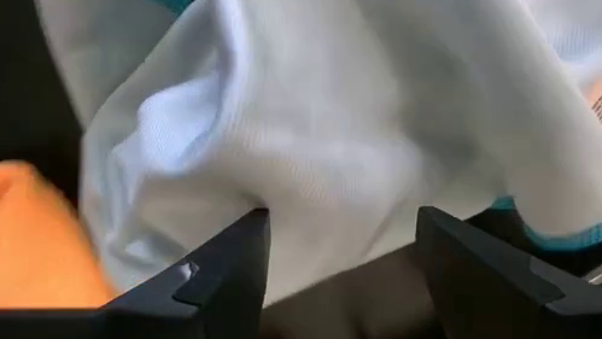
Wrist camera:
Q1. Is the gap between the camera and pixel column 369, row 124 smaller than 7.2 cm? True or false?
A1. false

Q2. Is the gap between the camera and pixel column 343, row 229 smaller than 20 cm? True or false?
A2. true

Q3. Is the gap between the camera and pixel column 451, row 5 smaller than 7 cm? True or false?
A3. false

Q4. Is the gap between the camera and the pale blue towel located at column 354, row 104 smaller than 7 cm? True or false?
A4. false

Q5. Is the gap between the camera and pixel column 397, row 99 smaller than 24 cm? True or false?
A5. true

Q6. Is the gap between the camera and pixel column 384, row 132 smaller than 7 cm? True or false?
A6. false

